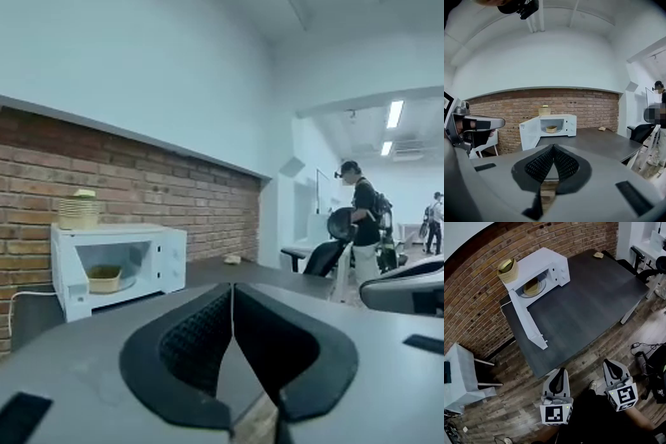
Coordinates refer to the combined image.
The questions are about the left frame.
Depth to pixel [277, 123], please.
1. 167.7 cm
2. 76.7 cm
1
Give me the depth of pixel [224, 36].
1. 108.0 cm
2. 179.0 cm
1
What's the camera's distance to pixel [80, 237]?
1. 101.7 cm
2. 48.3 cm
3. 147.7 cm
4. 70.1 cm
2
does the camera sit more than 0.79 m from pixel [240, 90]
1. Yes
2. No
1
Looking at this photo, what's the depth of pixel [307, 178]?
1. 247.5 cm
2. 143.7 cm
1
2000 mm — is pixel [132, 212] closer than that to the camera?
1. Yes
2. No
1
